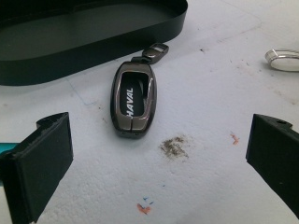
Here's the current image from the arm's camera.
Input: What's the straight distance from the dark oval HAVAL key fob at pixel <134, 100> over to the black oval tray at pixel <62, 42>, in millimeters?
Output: 139 mm
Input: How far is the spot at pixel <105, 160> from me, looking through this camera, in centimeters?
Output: 15.5 cm
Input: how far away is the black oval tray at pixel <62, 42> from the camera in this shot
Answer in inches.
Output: 9.9 in
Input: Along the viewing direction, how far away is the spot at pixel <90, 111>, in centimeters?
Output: 18.4 cm
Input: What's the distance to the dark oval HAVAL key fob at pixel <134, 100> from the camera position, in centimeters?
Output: 18.5 cm
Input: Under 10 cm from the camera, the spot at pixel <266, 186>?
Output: no
